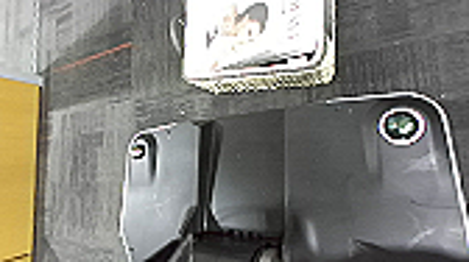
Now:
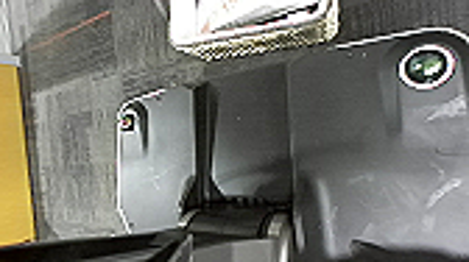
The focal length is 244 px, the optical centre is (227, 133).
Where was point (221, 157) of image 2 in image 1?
[221, 191]
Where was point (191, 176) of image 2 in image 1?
[191, 207]
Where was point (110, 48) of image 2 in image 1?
[127, 76]
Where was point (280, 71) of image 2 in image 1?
[279, 115]
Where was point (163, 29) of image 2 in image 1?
[177, 63]
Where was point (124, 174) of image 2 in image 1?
[129, 199]
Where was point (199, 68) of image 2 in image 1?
[207, 99]
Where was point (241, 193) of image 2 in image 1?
[237, 227]
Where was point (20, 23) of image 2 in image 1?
[48, 48]
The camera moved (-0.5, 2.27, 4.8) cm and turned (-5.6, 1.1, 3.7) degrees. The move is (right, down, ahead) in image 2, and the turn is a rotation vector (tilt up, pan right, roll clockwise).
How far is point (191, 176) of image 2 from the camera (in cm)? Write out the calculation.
Match in image 1: (191, 207)
Lens distortion: small
Without the rotation = (191, 207) rotated by (5.6, -1.1, -3.7) degrees = (191, 184)
Parallax in y = 184 - 176 = 8 px, too small to triangulate
Depth by eye ≈ 47.2 cm
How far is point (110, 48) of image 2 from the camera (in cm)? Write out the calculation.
Match in image 1: (127, 76)
Lens distortion: small
Without the rotation = (127, 76) rotated by (5.6, -1.1, -3.7) degrees = (114, 57)
Parallax in y = 57 - 48 = 9 px, too small to triangulate
Depth by eye ≈ 96.6 cm
